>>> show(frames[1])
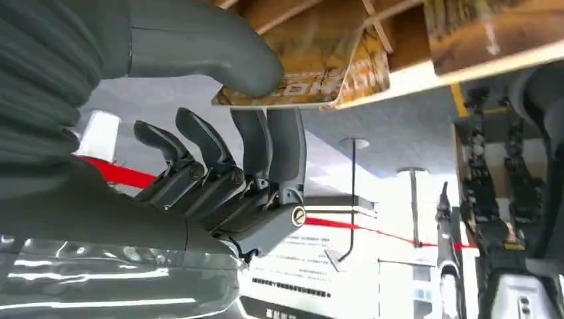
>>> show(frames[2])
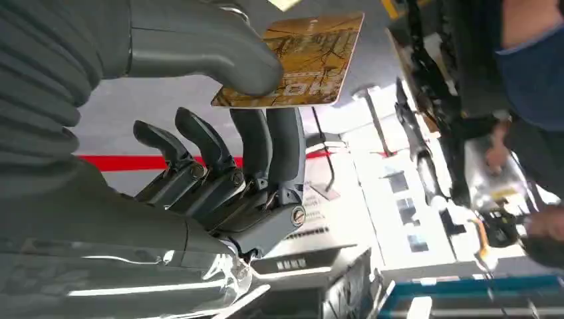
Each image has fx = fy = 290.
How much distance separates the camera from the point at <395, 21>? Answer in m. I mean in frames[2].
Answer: 2.37
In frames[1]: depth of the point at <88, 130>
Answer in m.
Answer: 2.56
